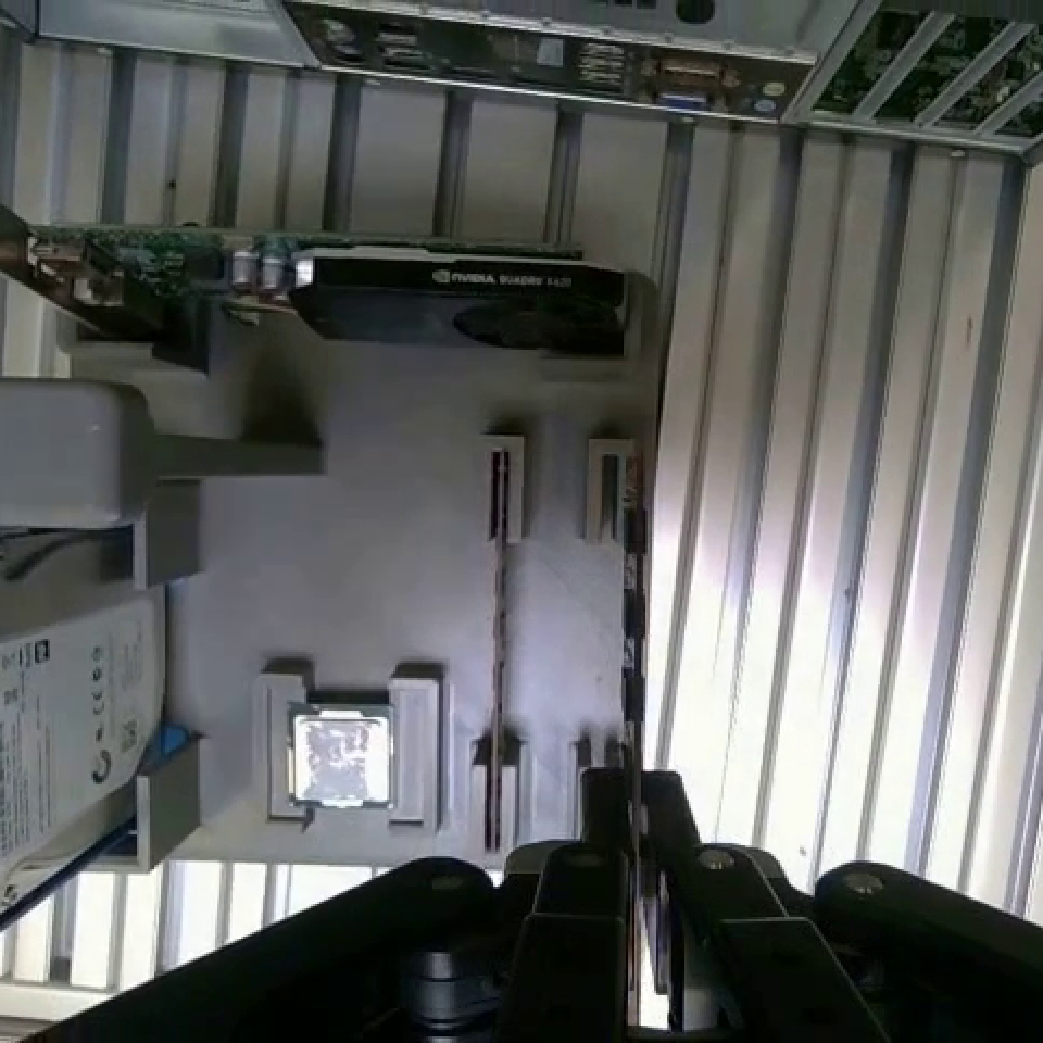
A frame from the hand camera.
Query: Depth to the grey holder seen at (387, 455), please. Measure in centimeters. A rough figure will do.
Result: 30 cm
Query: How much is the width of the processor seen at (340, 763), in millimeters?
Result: 36 mm
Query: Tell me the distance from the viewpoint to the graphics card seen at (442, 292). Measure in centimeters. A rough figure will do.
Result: 22 cm
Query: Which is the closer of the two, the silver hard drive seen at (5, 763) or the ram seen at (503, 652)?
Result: the silver hard drive
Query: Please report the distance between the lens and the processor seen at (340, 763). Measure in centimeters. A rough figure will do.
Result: 30 cm
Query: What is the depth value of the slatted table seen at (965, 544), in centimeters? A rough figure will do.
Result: 31 cm
